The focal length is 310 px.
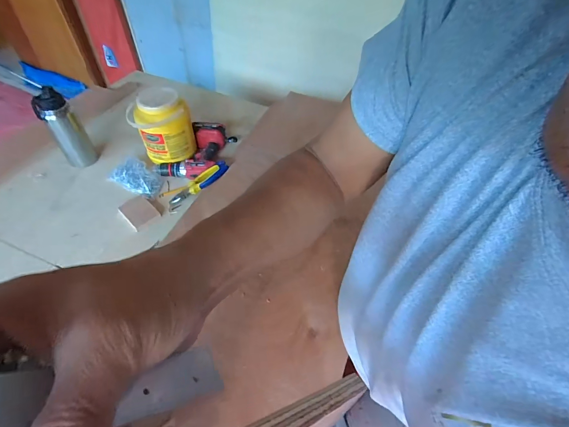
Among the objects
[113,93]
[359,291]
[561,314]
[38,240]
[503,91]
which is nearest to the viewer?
[561,314]

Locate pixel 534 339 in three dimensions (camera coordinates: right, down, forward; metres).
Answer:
(0.135, 0.068, 0.167)

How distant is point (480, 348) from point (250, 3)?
1.63 meters

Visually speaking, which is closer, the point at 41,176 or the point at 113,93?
the point at 41,176

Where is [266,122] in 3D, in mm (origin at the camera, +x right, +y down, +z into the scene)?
(-62, -316, 1072)

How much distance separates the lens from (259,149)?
0.98 meters

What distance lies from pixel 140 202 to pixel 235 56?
3.573 feet

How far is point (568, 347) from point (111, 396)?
209 millimetres

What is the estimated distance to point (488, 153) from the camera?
0.680 feet

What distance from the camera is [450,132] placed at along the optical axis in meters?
0.23

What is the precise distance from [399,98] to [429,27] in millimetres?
55

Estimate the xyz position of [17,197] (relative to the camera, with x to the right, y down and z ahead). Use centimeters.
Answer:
(-76.5, -4.5, 88.7)

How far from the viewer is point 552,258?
0.530 ft

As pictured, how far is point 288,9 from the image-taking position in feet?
4.53

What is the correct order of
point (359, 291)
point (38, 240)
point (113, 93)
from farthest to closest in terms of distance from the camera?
point (113, 93), point (38, 240), point (359, 291)

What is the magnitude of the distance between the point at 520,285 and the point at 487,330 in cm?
3.8

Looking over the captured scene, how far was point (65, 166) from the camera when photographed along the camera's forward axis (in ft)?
3.29

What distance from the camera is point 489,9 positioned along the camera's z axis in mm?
199

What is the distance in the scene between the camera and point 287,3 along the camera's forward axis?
1370 mm

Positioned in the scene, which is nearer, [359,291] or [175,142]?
[359,291]

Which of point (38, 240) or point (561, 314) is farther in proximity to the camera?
point (38, 240)

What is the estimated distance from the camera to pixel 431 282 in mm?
262

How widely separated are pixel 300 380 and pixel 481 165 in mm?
532
